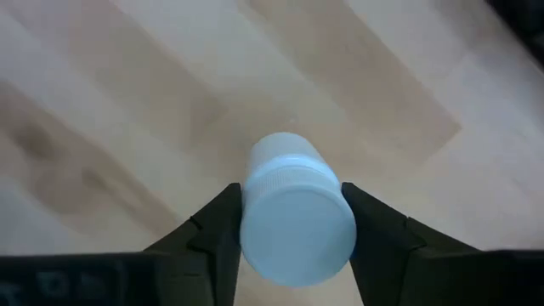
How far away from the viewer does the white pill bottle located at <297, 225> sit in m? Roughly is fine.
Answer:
0.08
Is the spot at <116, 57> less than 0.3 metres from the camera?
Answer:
yes
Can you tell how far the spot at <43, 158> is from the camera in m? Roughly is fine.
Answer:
0.17
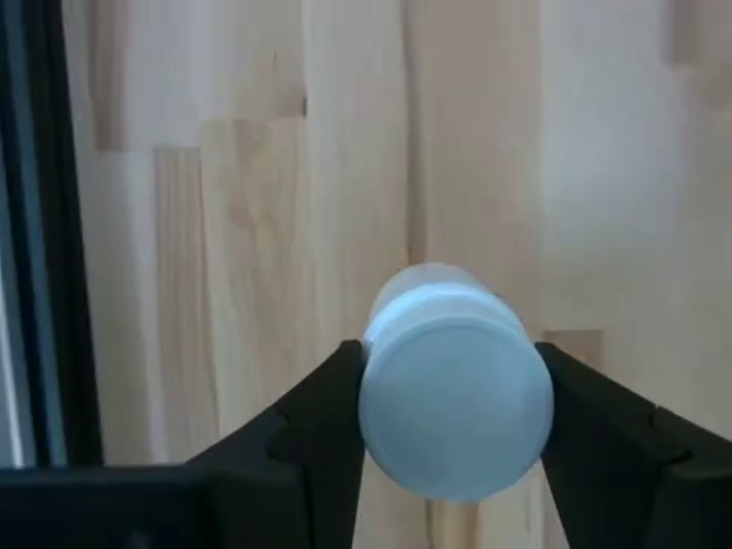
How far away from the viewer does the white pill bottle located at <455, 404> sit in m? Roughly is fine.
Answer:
0.09
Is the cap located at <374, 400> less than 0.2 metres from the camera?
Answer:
yes
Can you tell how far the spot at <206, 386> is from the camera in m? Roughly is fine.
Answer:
0.21
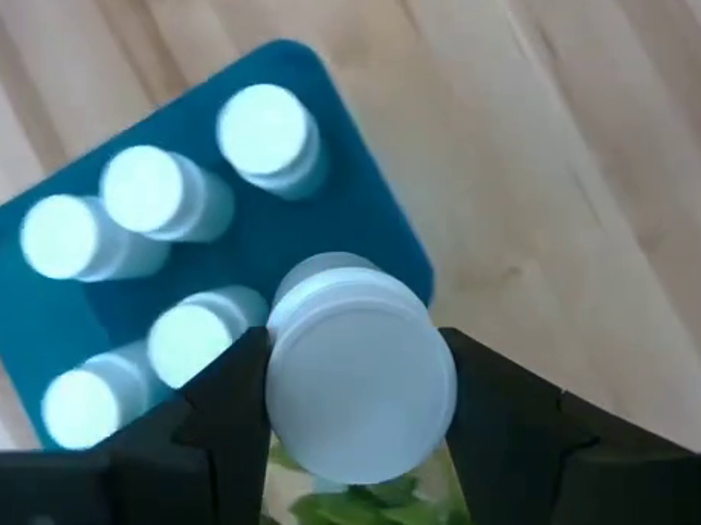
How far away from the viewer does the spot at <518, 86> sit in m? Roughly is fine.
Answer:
0.26
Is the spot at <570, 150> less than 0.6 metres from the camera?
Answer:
yes
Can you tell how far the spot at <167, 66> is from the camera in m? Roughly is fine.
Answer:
0.27
